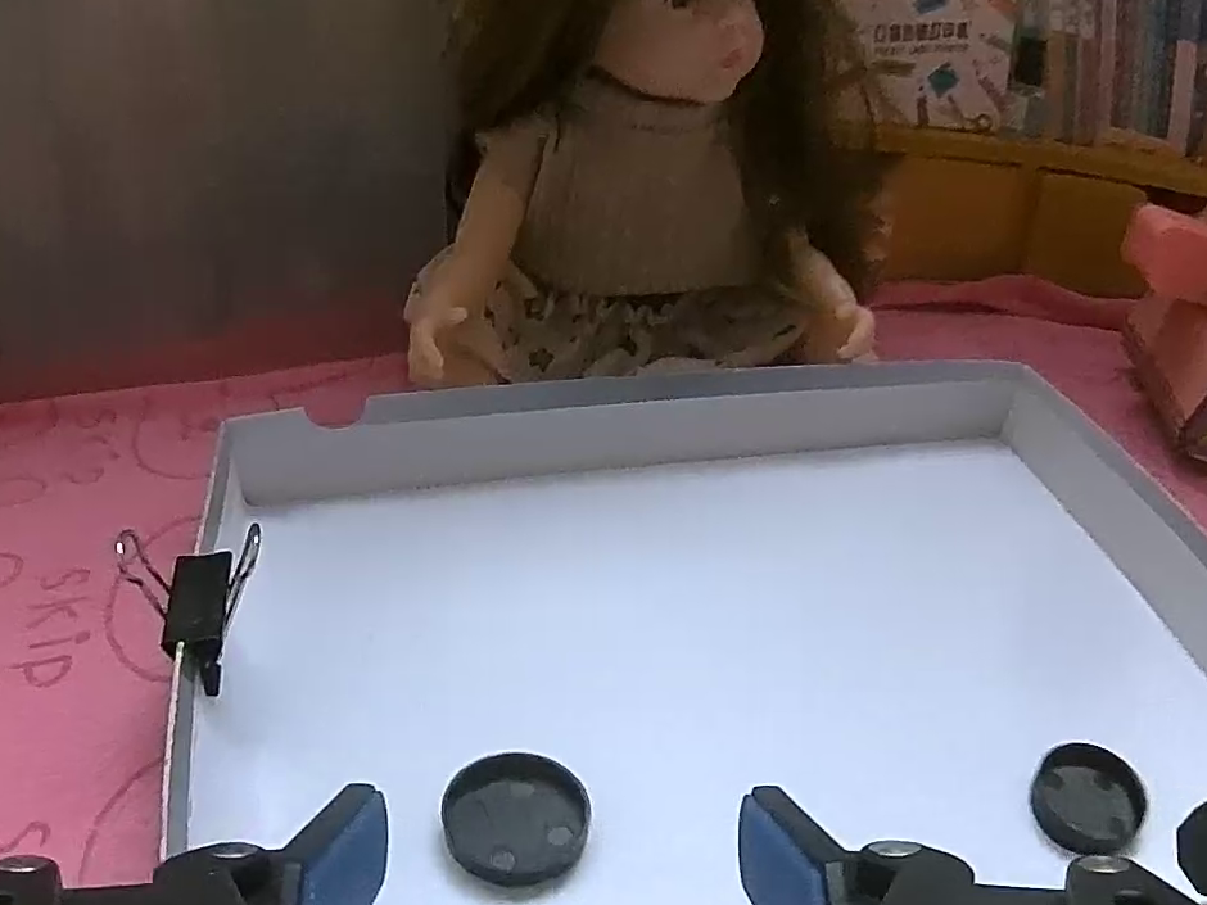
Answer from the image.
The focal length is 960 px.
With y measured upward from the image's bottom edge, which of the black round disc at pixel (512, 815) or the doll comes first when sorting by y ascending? the black round disc
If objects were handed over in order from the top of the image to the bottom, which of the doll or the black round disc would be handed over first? the doll
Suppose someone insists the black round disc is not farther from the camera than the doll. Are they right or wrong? right
